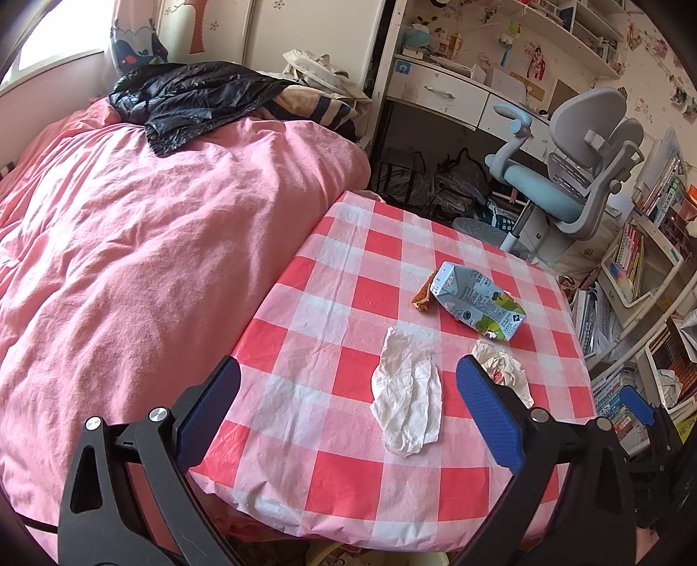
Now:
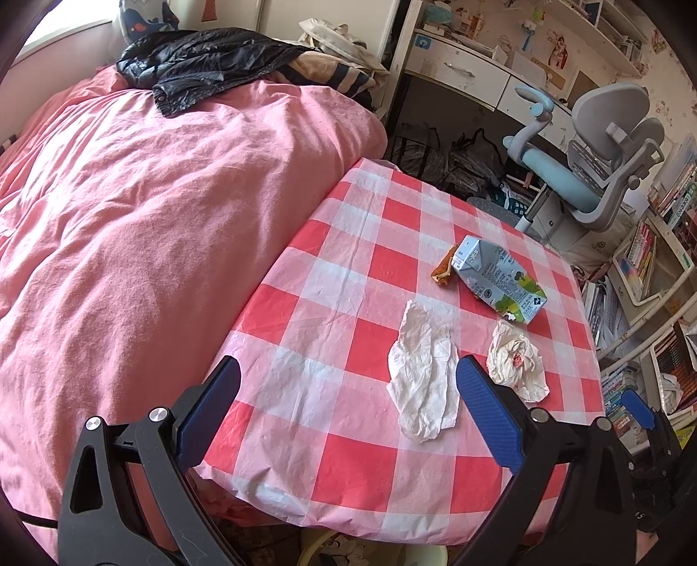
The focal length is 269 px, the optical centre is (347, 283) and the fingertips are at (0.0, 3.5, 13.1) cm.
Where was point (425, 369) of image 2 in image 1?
[406, 390]
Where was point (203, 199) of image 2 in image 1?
[197, 241]
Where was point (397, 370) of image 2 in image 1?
[379, 392]
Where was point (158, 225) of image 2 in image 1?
[158, 267]
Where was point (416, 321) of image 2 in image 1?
[396, 346]
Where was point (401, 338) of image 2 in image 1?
[382, 362]
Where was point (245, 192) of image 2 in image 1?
[235, 233]
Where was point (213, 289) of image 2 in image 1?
[210, 325]
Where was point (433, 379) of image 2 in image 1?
[414, 398]
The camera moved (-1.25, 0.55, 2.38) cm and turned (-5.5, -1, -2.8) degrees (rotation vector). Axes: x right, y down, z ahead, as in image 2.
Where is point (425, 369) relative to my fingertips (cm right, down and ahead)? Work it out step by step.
Same point in image 1: (406, 390)
Lens distortion: small
Without the rotation = (406, 390) rotated by (5.5, 1, 2.8) degrees = (404, 364)
Parallax in x = 404 - 425 = -21 px
Pixels from centre = 404 - 347 = 57 px
Depth = (focal length * move right - pixels from centre * move ahead) / parallax = (269 * (-1.25) - 57 * 2.38) / (-21) = (-336.25 - 135.66) / (-21) = -471.91 / (-21) = 22.5 cm
Right of the camera ≈ 7.0 cm
Down from the camera ≈ 7.7 cm
From the fingertips = (right, down, depth) - fingertips = (7.0, 7.7, 22.5) - (0.0, 3.5, 13.1) = (7.0, 4.2, 9.4) cm
Between the fingers? no
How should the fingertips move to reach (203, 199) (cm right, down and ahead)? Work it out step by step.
Same point in image 1: (197, 241)
Lens distortion: too large to triangulate
Estimated depth ≈ 22.7 cm
Right of the camera ≈ -14.1 cm
Down from the camera ≈ -8.2 cm
From the fingertips = (right, down, depth) - fingertips = (-14.1, -8.2, 22.7) - (0.0, 3.5, 13.1) = (-14.1, -11.7, 9.6) cm
Between the fingers? no
